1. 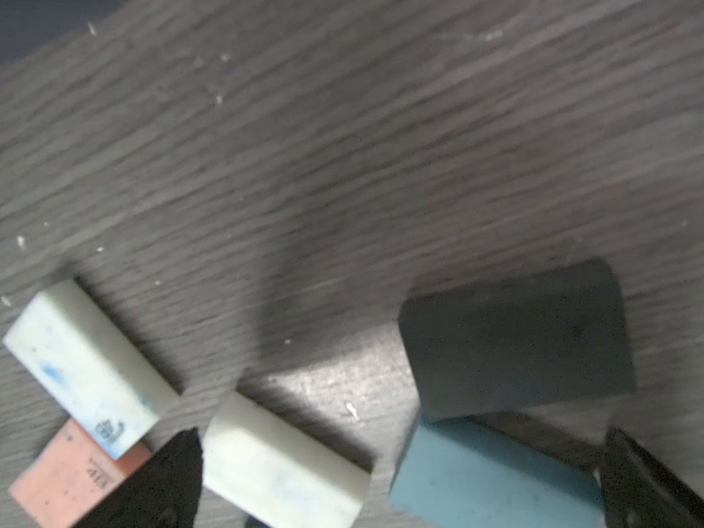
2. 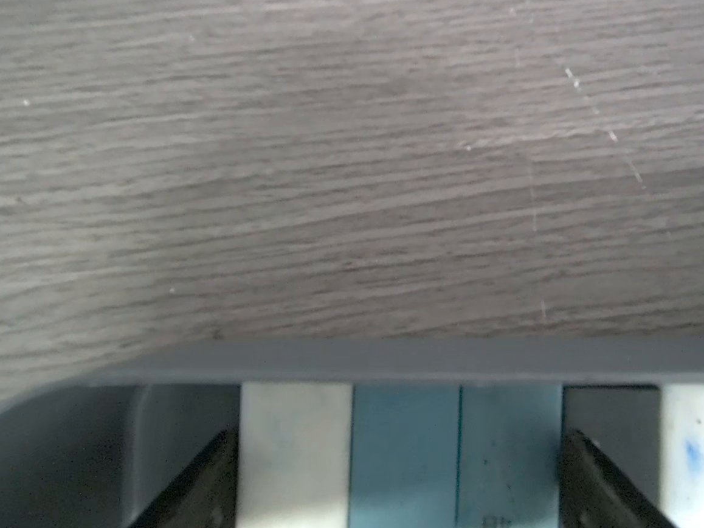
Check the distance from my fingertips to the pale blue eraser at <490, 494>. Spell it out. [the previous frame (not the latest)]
Two centimetres

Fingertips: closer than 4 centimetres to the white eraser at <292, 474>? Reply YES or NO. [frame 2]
YES

